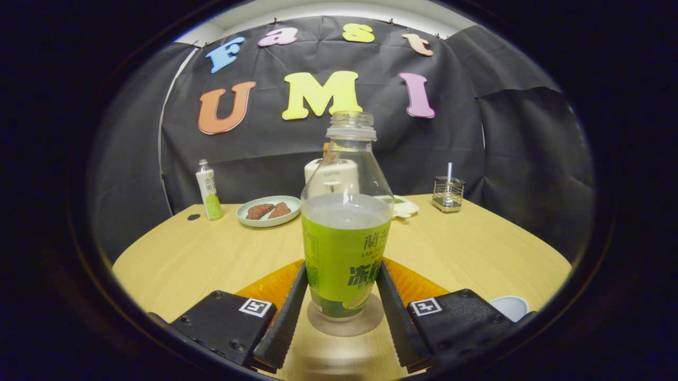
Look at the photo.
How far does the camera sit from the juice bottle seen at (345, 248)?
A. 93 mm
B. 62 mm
A.
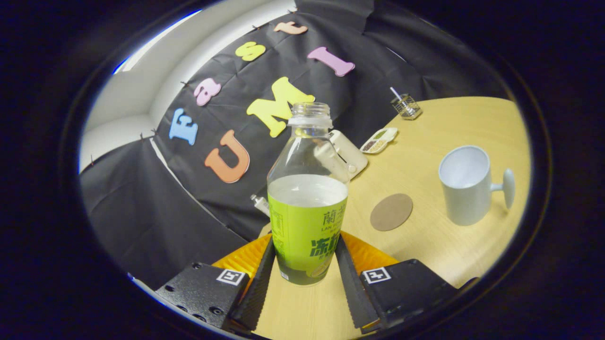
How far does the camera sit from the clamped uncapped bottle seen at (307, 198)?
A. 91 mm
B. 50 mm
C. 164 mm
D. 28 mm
A.
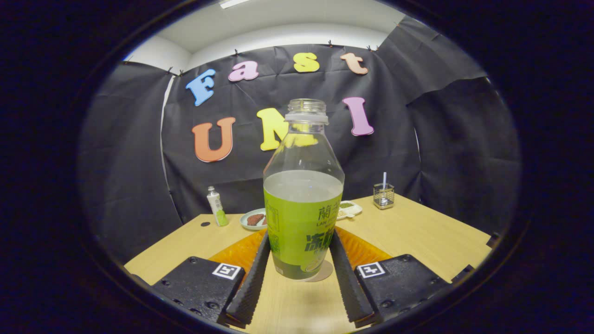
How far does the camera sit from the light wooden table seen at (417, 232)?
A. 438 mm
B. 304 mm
B.
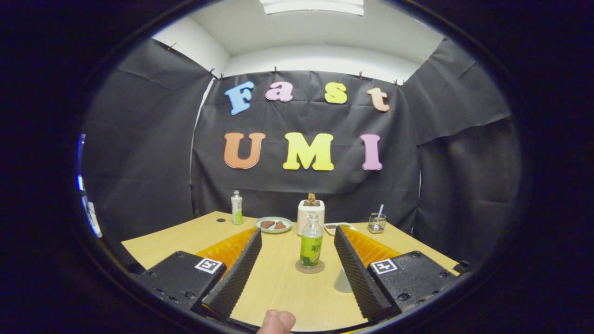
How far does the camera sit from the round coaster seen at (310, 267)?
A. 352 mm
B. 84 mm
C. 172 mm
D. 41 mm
A.
